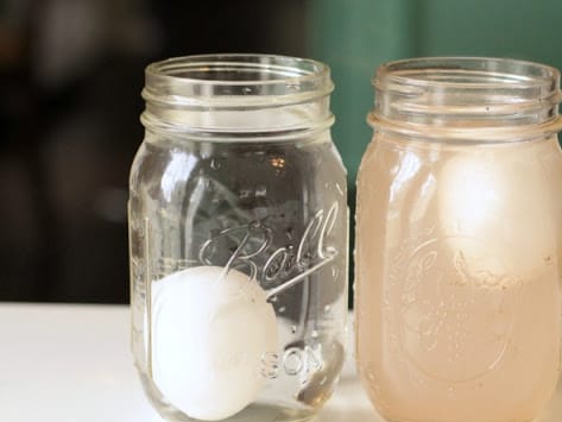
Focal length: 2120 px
measured depth of the clear glass jar @ (237, 244) = 76.3 centimetres
depth at the jar neck @ (468, 98) = 76.4 centimetres
camera depth of the white egg @ (210, 340) = 75.9 centimetres
the spot at (112, 397) camera depth = 81.8 centimetres
sensor-to-cloudy beige liquid distance = 76.2 centimetres
